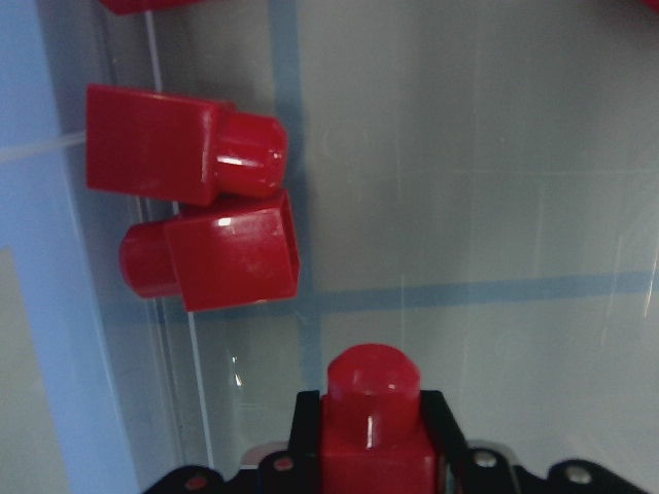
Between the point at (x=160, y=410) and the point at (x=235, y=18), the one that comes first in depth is the point at (x=235, y=18).
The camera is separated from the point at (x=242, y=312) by 20 cm.
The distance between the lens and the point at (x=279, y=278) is 15 cm.
